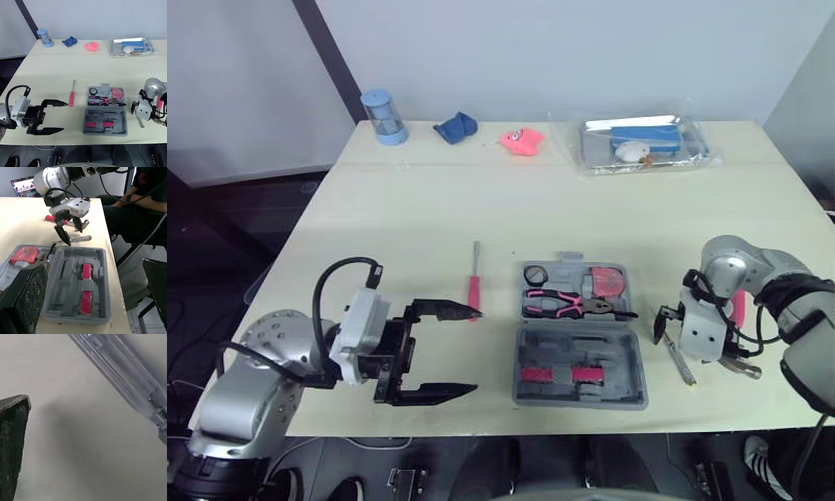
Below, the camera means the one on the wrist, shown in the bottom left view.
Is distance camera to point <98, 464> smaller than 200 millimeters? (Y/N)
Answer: Y
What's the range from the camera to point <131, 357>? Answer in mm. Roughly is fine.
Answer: 102 millimeters
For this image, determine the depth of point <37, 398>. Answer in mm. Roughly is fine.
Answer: 114 millimeters
